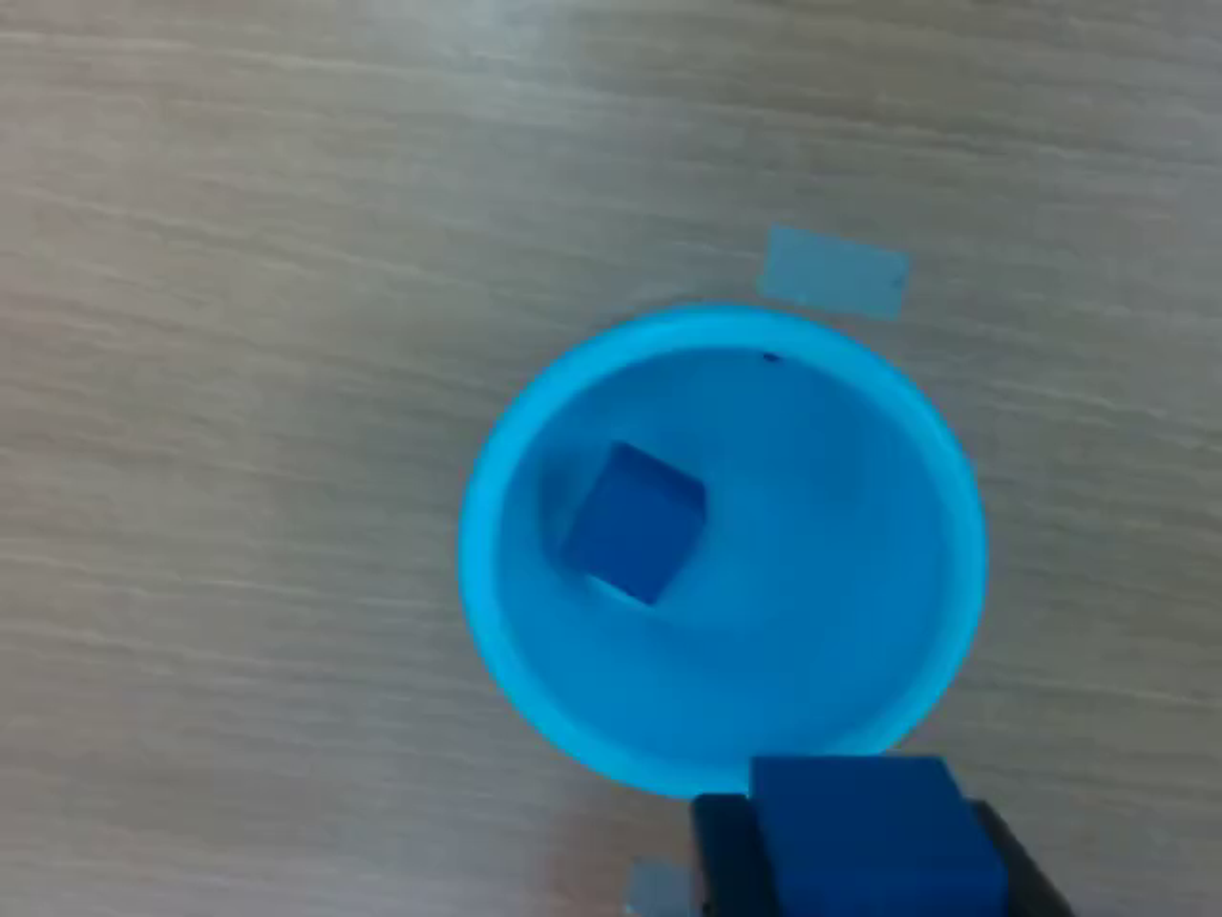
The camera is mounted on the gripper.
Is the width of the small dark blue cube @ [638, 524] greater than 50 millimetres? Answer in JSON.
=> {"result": false}
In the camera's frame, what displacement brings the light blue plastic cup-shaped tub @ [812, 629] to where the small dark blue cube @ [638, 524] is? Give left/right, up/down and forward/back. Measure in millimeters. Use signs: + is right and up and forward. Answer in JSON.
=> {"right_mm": -42, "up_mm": 26, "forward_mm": -14}
